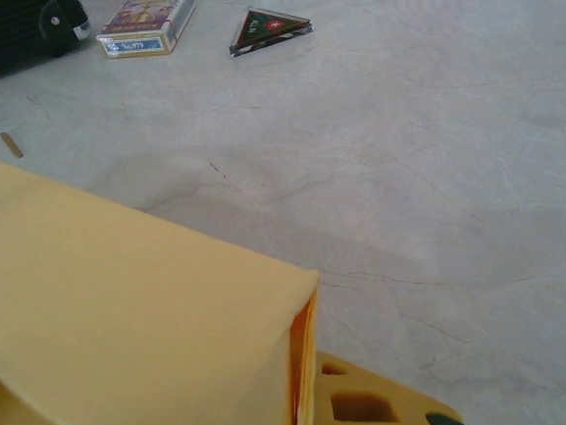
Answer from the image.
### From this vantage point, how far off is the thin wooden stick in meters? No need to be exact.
0.28 m

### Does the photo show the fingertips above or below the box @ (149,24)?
Below

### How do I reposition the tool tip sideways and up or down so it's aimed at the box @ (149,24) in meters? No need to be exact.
Left by 0.11 m, up by 0.08 m

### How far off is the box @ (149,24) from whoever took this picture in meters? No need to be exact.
0.32 m

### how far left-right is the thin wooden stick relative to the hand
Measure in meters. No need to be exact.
Left by 0.20 m

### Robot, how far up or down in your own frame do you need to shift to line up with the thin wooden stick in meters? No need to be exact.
Up by 0.01 m

